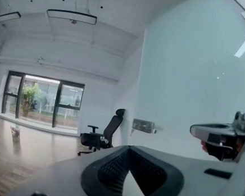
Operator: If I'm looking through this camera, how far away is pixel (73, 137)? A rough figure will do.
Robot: about 8 feet
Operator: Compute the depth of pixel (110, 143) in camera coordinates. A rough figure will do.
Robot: about 5 feet
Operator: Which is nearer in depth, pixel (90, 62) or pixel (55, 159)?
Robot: pixel (55, 159)
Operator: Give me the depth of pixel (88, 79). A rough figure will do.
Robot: about 9 feet
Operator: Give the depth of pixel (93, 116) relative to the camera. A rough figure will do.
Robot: about 9 feet
